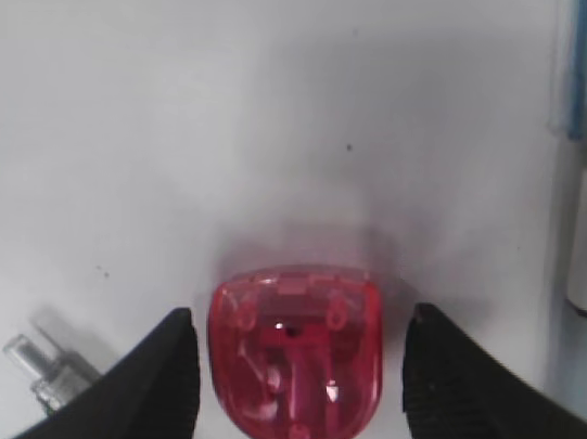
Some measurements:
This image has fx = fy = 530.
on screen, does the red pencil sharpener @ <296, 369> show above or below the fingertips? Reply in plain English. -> The red pencil sharpener @ <296, 369> appears below the fingertips in the camera image.
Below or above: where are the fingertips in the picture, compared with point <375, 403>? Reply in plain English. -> The fingertips appear above point <375, 403> in the picture.
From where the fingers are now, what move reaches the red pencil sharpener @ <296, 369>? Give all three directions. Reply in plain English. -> It's 0.000 metres to the left, 0.003 metres down and 0.012 metres back.
